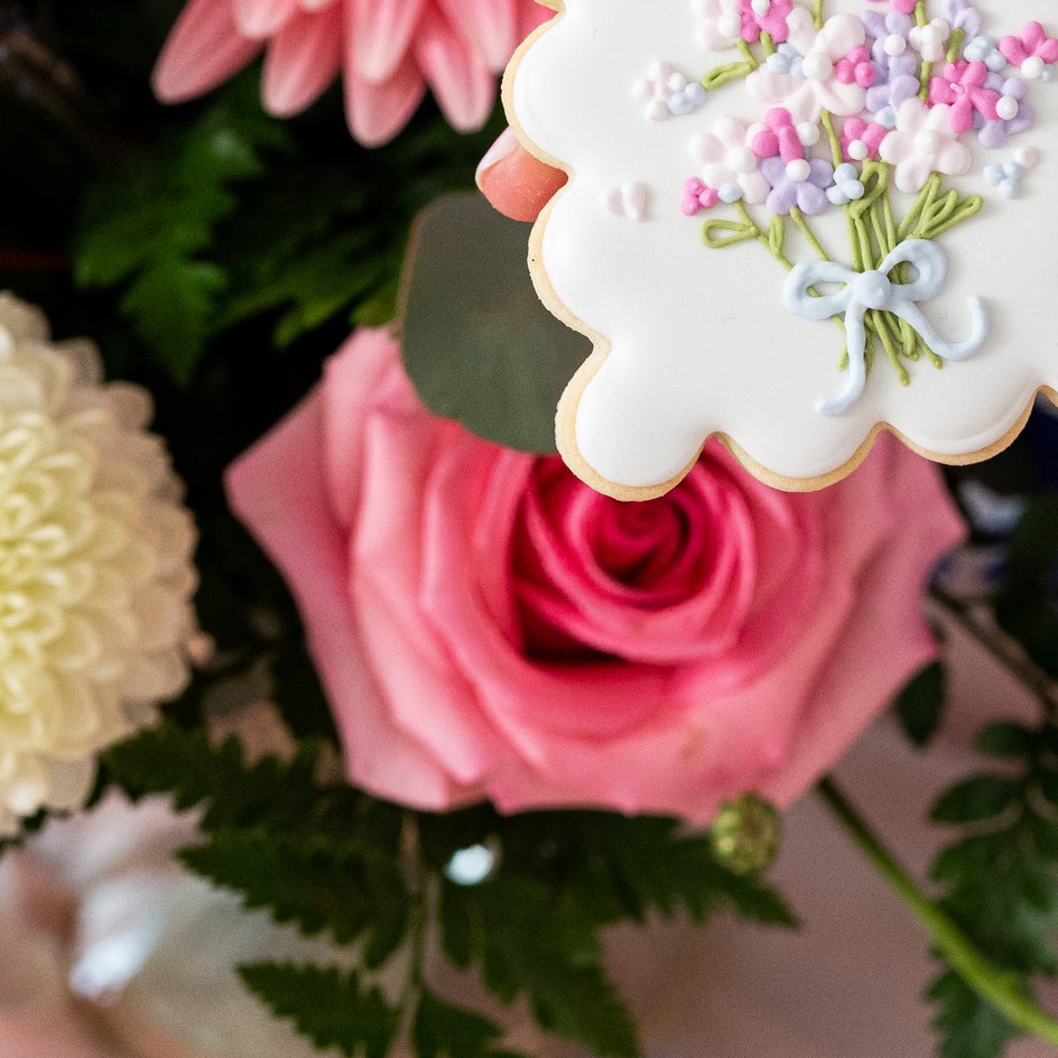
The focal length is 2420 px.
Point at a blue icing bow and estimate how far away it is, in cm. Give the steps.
Location: (879, 299)
Edge pixels: (790, 308), (978, 296)
Apparent size = √((978 - 790)² + (308 - 296)²) = 188 px
Real size ≈ 2.1 cm
Depth = focal length × real size / apparent size = 2420 × 2.1 / 188 = 27.0 cm
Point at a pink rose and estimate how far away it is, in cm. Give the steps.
Location: (583, 606)
Edge pixels: (232, 504), (929, 657)
Apparent size = √((929 - 232)² + (657 - 504)²) = 714 px
Real size ≈ 8.7 cm
Depth = focal length × real size / apparent size = 2420 × 8.7 / 714 = 29.5 cm
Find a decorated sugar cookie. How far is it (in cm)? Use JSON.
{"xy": [829, 146], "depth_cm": 26.9}
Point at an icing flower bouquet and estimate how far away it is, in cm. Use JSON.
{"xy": [863, 136], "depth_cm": 26.8}
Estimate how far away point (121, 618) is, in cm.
28.6
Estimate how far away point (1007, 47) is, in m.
0.27
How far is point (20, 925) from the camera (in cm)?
35.6
